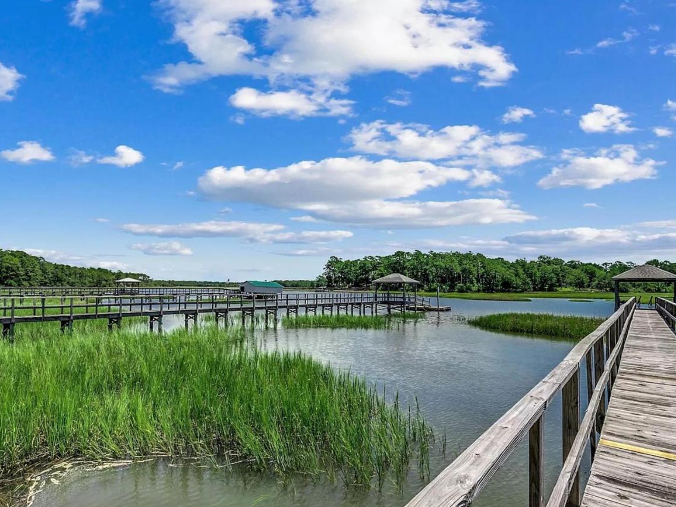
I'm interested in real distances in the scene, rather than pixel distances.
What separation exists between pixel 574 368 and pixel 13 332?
62.6ft

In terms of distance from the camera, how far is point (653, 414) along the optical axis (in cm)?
543

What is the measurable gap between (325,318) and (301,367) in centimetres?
1875

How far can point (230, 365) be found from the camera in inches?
410

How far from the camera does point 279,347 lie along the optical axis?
18.8 m

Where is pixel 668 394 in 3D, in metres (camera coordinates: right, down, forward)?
(4.60, 1.96, 6.31)

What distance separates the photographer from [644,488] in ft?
11.6

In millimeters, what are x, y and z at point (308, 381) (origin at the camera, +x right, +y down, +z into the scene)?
(-588, 2541, 8942)

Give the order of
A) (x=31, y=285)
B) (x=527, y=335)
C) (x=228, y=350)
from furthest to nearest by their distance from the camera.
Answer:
(x=31, y=285) → (x=527, y=335) → (x=228, y=350)

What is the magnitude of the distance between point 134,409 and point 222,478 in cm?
206

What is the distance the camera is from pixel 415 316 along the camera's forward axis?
3513 cm

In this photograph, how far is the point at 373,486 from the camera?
6119mm

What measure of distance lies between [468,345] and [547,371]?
6109mm

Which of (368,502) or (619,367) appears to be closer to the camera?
(368,502)

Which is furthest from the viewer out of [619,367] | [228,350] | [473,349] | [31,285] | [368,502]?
[31,285]

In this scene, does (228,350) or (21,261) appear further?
(21,261)

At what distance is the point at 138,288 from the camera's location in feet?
194

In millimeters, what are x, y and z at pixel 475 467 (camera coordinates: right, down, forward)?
(474, 740, 1565)

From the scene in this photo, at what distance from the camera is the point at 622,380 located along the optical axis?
23.6ft

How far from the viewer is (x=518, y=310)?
4519 cm

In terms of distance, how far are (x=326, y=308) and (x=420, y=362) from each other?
87.7 ft

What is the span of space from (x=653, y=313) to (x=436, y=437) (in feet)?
59.4

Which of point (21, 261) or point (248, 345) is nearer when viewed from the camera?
point (248, 345)
